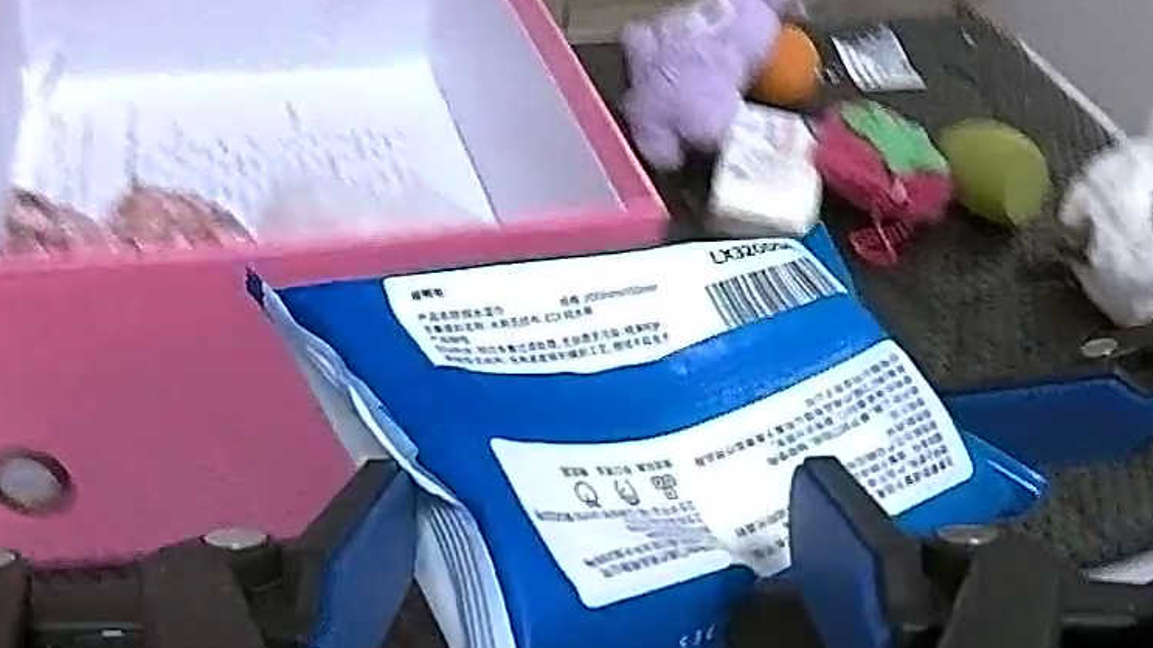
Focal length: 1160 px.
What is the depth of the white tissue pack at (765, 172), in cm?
49.4
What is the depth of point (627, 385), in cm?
18.6
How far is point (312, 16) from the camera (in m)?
0.53
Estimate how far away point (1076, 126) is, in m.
0.59
